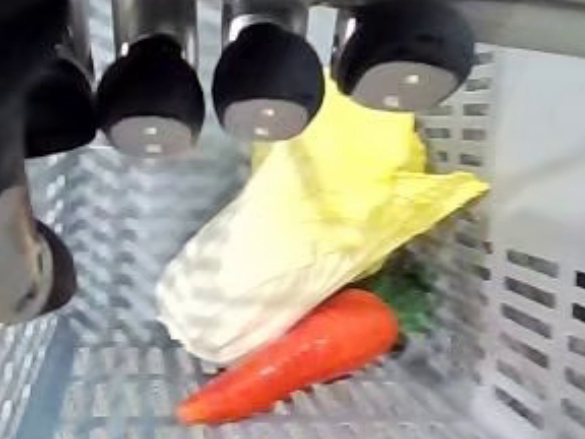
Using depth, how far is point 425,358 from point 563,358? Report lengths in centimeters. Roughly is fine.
7 centimetres.
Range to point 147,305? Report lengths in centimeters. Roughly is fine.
35 centimetres.
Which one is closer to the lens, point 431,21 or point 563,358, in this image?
Point 431,21.
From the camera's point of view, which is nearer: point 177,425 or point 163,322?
Point 177,425.
